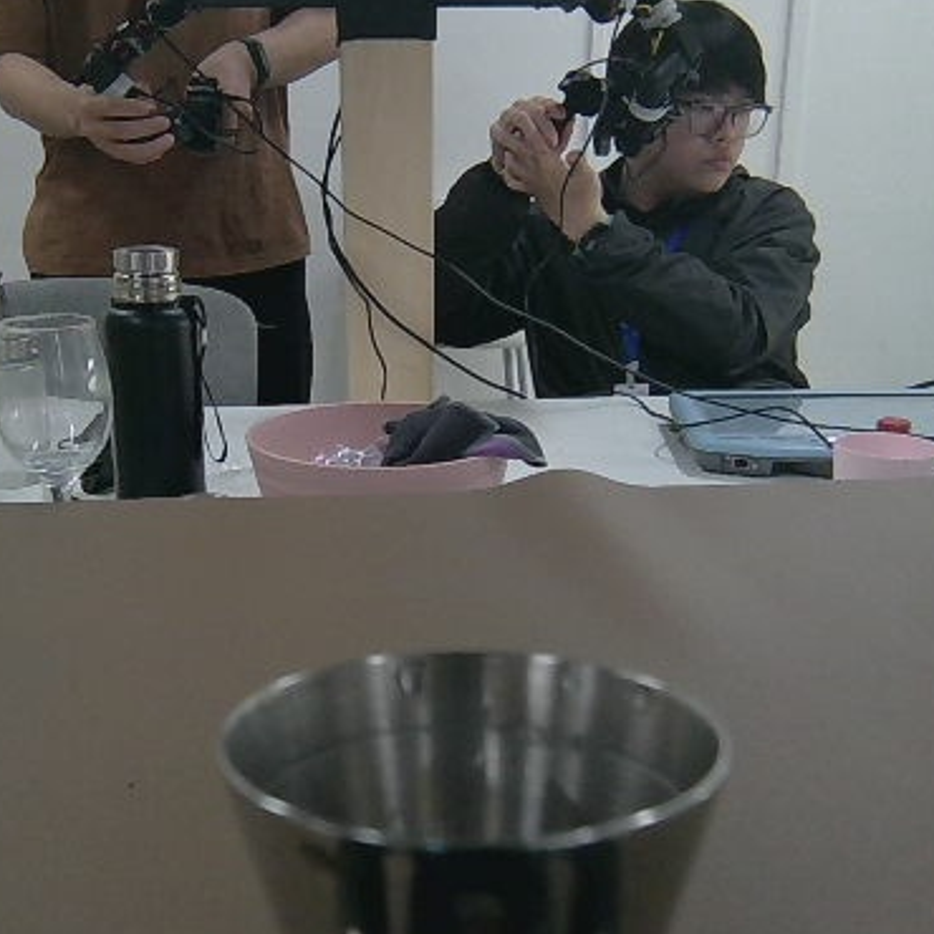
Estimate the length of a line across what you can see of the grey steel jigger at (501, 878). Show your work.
Real size ≈ 6.9 cm
Edge pixels: (263, 878), (682, 878)
Size in pixels = 682 - 263 = 419 px
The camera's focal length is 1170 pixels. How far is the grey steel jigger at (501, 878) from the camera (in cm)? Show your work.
Distance from the camera = focal length · real size / size in pixels = 1170 · 6.9 / 419 = 19.3 cm
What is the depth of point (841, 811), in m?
0.37
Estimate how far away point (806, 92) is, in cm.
259.2
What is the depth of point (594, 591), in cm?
54.7
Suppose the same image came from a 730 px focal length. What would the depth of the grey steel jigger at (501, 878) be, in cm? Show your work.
Distance from the camera = focal length · real size / size in pixels = 730 · 6.9 / 419 = 12.0 cm
